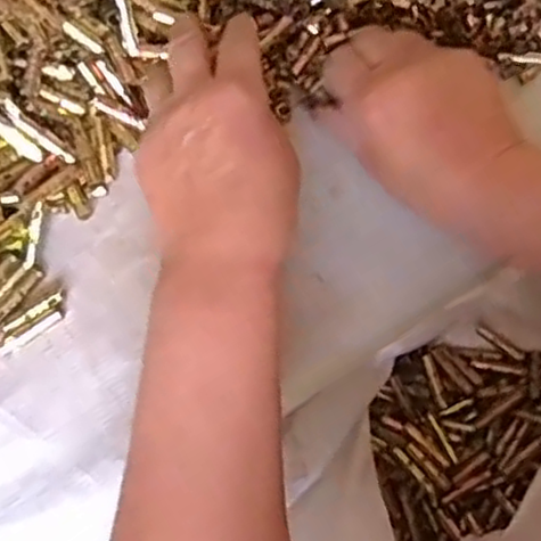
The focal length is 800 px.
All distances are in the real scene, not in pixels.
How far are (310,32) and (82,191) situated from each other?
16.9 cm

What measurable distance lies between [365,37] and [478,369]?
27.7 centimetres

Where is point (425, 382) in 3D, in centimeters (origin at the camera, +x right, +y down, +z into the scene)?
(11.5, 8.3, 59.3)

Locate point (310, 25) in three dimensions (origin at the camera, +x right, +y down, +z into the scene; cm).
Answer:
(2.5, -15.1, 48.9)

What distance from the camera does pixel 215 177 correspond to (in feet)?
1.234

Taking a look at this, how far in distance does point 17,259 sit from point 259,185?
17.8 cm

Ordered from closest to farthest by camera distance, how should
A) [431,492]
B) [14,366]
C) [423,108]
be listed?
[423,108]
[14,366]
[431,492]

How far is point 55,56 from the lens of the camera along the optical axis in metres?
0.483

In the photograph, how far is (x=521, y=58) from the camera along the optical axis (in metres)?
0.479

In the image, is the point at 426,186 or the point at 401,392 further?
the point at 401,392

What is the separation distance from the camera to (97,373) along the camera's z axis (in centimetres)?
47.0

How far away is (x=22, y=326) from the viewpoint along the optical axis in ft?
1.549

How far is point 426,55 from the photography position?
41.2 centimetres

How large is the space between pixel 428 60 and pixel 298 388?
0.715ft

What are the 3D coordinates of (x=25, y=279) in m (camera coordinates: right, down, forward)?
(-0.144, 0.005, 0.482)

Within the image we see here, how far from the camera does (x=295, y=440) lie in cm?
50.9

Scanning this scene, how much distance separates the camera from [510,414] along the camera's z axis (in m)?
0.584

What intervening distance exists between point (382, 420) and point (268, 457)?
256 mm

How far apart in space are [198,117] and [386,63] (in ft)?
0.341

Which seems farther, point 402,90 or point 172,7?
point 172,7

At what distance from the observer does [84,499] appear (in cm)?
45.0

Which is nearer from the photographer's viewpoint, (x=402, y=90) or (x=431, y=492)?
(x=402, y=90)

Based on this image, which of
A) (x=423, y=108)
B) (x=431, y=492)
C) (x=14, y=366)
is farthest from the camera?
(x=431, y=492)
